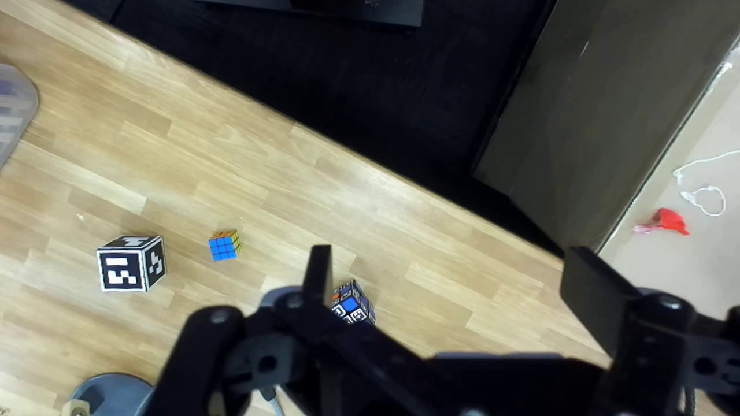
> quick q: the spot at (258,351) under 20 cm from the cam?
yes
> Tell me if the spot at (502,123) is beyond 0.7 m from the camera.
yes
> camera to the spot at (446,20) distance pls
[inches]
46.0 in
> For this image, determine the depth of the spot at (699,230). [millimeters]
499 mm
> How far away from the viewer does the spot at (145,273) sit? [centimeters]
51.1 cm
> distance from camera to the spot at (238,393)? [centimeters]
11.0 cm
